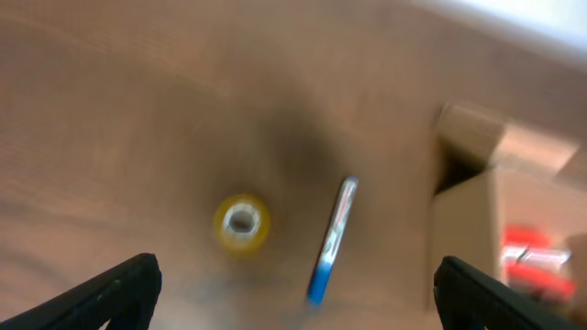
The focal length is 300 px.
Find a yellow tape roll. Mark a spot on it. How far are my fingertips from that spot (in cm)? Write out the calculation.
Where the fingertips would meet: pixel (292, 271), depth ≈ 9.5 cm
Yellow tape roll: pixel (241, 216), depth ≈ 31.2 cm
Ahead = object depth - fingertip depth = 31.2 - 9.5 = 21.7 cm
Right of the fingertips ≈ -5.6 cm
Down from the fingertips ≈ 2.0 cm
Total distance = √(ahead² + right² + down²) = √(21.7² + (-5.6)² + 2.0²) = 22.5 cm
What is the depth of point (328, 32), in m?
0.442
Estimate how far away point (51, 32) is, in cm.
35.8
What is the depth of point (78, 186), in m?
0.297
